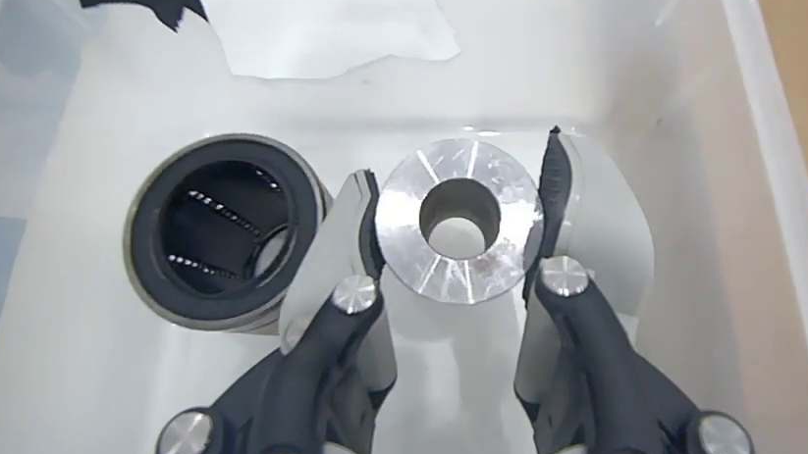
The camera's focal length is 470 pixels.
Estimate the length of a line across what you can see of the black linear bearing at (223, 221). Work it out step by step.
Physical span ≈ 5.1 cm
Endpoints: (174, 323), (264, 137)
Span in the image = √((264 − 174)² + (323 − 137)²) = 207 px
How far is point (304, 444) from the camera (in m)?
0.063
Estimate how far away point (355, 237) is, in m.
0.103
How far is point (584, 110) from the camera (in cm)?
19.8
